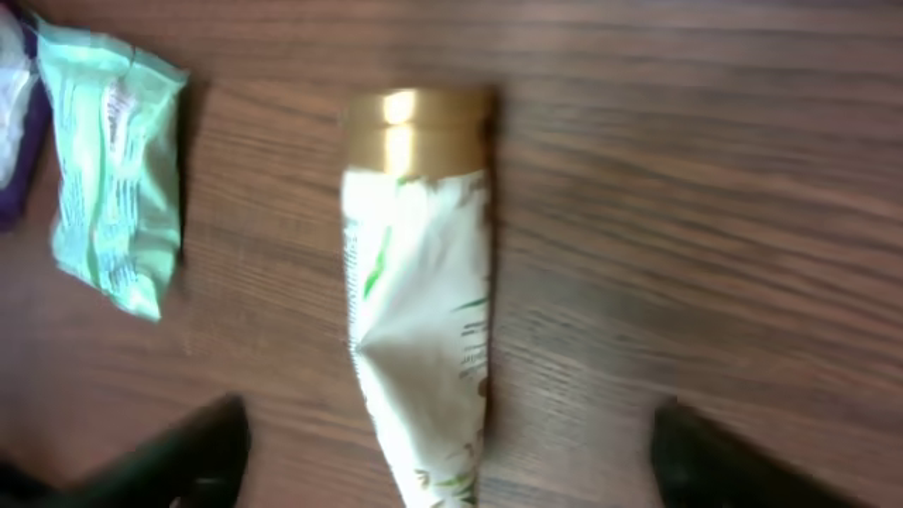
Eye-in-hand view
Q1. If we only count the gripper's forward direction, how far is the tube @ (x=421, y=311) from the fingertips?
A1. To be level with the tube @ (x=421, y=311), the gripper must still advance 0.076 m.

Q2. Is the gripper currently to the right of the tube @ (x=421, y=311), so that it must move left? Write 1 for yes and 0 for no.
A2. 1

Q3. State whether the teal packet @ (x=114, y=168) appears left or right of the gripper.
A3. For alignment with the teal packet @ (x=114, y=168), the direction of travel is left.

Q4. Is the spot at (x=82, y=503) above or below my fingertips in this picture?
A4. In the picture, the spot at (x=82, y=503) is below the fingertips.

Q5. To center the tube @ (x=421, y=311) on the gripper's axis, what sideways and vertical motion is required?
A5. The sideways and vertical offset from the gripper's axis to the tube @ (x=421, y=311) is 0.010 m to the left and 0.021 m down.

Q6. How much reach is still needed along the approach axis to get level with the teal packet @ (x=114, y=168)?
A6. Along where the gripper points, the separation between its tips and the teal packet @ (x=114, y=168) is 0.123 m.

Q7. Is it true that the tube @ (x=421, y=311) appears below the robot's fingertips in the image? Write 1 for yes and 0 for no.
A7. 0.

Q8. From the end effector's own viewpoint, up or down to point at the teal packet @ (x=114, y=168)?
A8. To line up on the teal packet @ (x=114, y=168), the camera view shows the gripper should go up.

